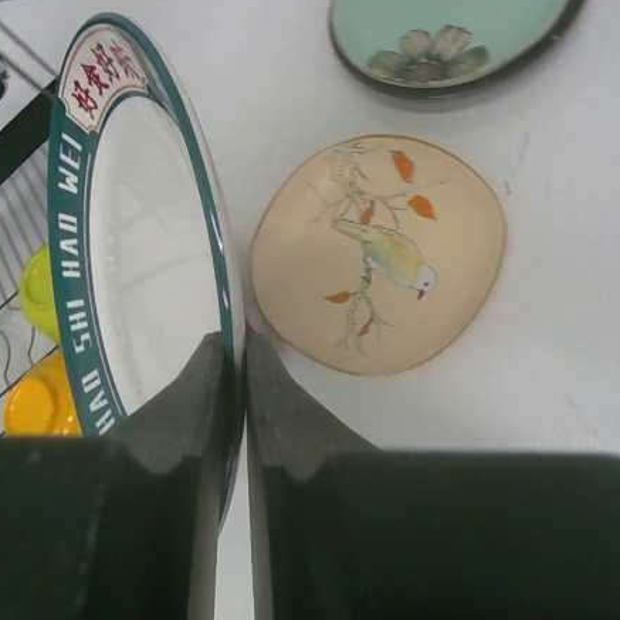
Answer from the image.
<question>Is it left or right that the yellow bowl located at (39, 304) needs to move in order to be horizontally centred in the image?</question>
<answer>right</answer>
<question>Is the cream plate located at (382, 237) sitting left or right of the yellow bowl located at (39, 304) in the photo?</question>
<answer>right</answer>
<question>if the fingers only open to 10 centimetres, is the cream plate located at (382, 237) too wide for them?</question>
<answer>yes</answer>
<question>Which horizontal direction in the frame leads the yellow bowl located at (39, 304) to the teal-rimmed plate located at (436, 17)?</question>
<answer>right</answer>
<question>Vertically in the frame, which direction is the yellow bowl located at (39, 304) from the teal-rimmed plate located at (436, 17): down or up?</question>
<answer>down</answer>
<question>To get to the cream plate located at (382, 237), does the teal-rimmed plate located at (436, 17) need to travel up or down in the frame?</question>
<answer>down</answer>
